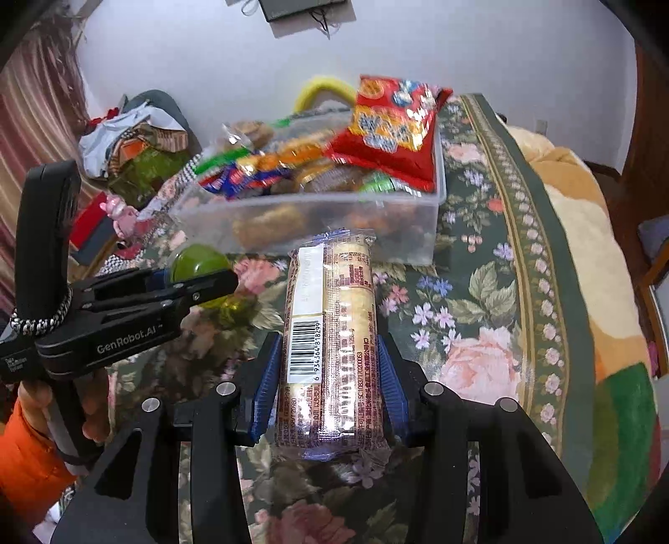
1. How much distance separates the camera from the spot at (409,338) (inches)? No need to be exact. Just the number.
6
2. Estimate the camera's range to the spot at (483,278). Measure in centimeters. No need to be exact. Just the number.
16
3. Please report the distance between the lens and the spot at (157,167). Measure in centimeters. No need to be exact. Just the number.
118
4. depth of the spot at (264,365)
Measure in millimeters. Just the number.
89
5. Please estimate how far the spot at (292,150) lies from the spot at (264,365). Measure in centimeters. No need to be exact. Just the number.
18
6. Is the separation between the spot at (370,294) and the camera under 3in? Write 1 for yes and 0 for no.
0
